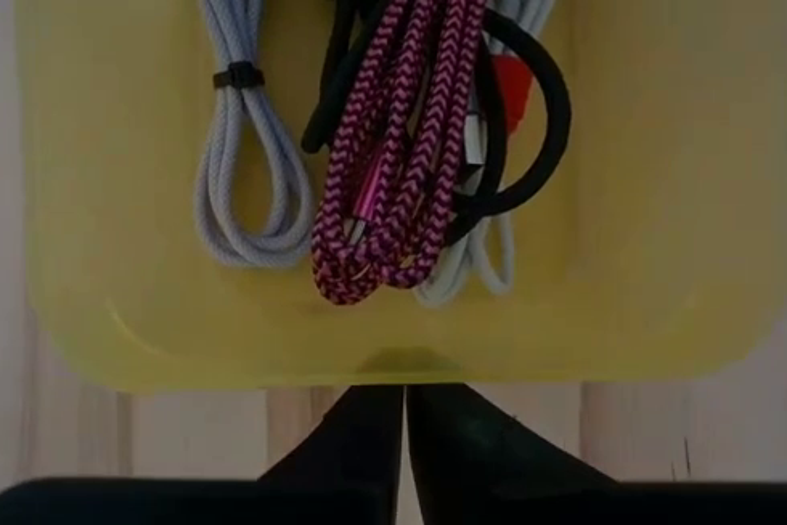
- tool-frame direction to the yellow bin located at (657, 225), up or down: Up.
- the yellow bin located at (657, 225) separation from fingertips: 0.094 metres.
